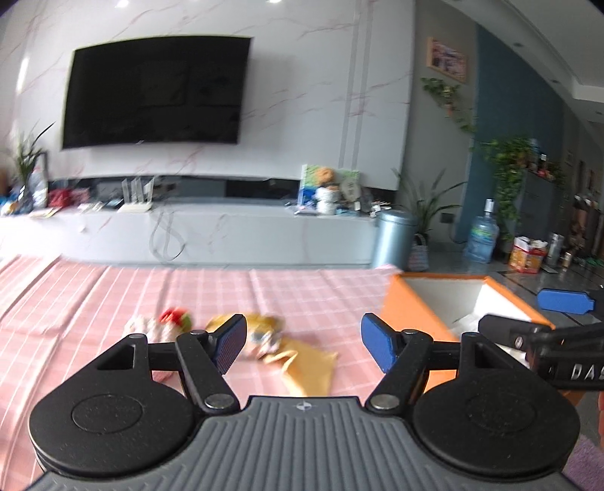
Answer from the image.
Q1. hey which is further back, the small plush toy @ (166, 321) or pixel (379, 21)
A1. pixel (379, 21)

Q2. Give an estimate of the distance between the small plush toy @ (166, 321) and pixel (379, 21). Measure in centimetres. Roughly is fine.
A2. 222 cm

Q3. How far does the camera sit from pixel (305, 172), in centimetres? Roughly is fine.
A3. 176 cm

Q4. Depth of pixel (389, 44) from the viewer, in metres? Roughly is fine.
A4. 1.56 m

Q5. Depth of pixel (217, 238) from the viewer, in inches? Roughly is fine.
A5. 60 in

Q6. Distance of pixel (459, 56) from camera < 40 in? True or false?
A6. false

